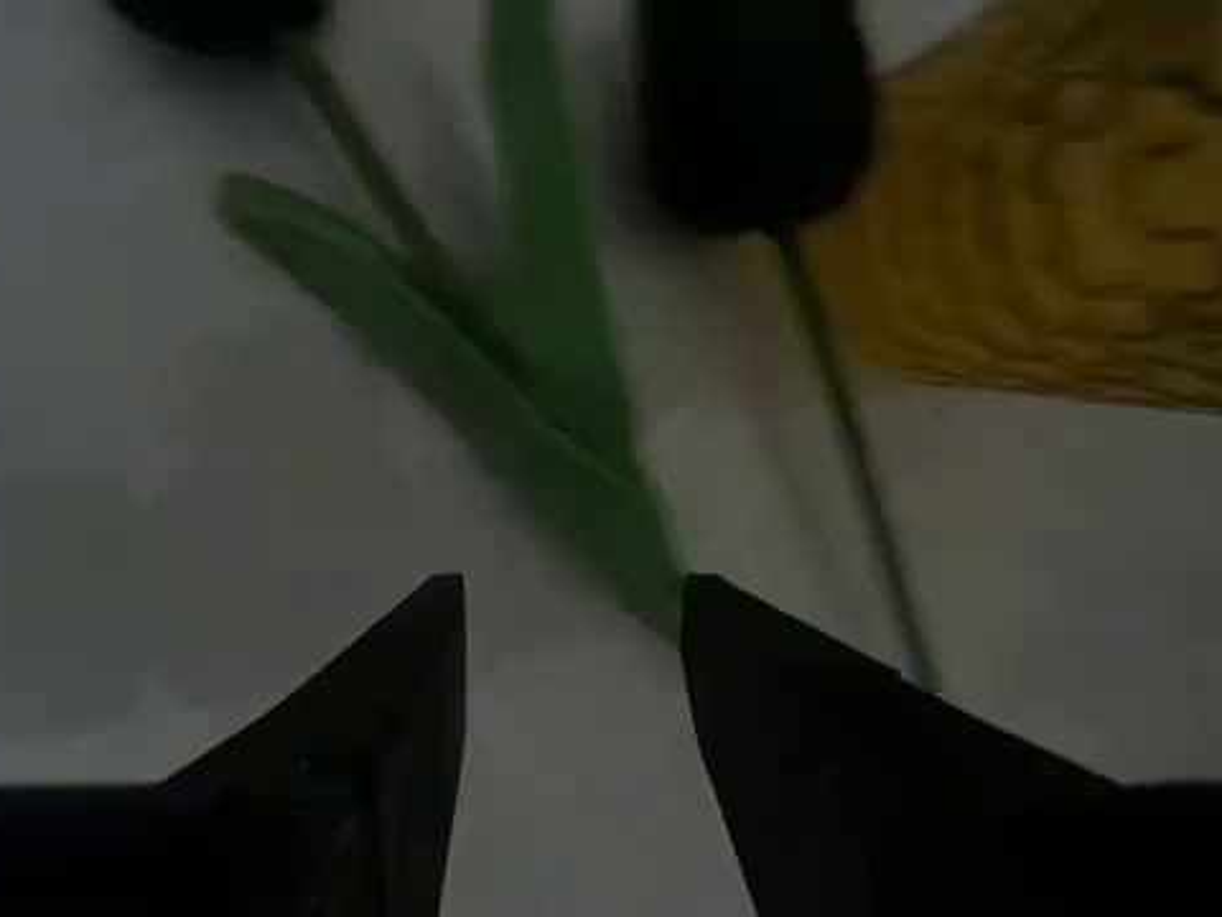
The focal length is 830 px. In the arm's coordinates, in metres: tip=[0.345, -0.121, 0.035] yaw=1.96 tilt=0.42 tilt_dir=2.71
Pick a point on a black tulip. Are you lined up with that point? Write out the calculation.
Black tulip: pixel (757, 75)
Where the gripper would land: (497, 565)
Offset right in the picture ~ 0.024 m
Offset up in the picture ~ 0.071 m
Picture right, in the arm's axes = (cos(yaw), sin(yaw)) = (cos(1.96), sin(1.96)) = (-0.379, 0.925)
Picture up, in the arm's axes = (-sin(yaw), cos(yaw)) = (-0.925, -0.379)
Move = offset right * picture right + offset up * picture up = 0.024 * (-0.379, 0.925) + 0.071 * (-0.925, -0.379) = (-0.075, -0.005) m
New position = tip + move = (0.345, -0.121) + (-0.075, -0.005) = (0.270, -0.126) m
Distance to move = sqrt((-0.075)**2 + (-0.005)**2) = 0.075 m
Lined up (within 0.02 m)? 0.075 >= 0.02, so no
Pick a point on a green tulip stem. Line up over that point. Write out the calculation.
Green tulip stem: pixel (808, 301)
Where the gripper would land: (497, 565)
Offset right in the picture ~ 0.047 m
Offset up in the picture ~ 0.044 m
Picture right, in the arm's axes = (cos(yaw), sin(yaw)) = (cos(1.96), sin(1.96)) = (-0.379, 0.925)
Picture up, in the arm's axes = (-sin(yaw), cos(yaw)) = (-0.925, -0.379)
Move = offset right * picture right + offset up * picture up = 0.047 * (-0.379, 0.925) + 0.044 * (-0.925, -0.379) = (-0.059, 0.027) m
New position = tip + move = (0.345, -0.121) + (-0.059, 0.027) = (0.286, -0.094) m
Distance to move = sqrt((-0.059)**2 + 0.027**2) = 0.065 m
Already lined up (within 0.02 m)? 0.065 >= 0.02, so no
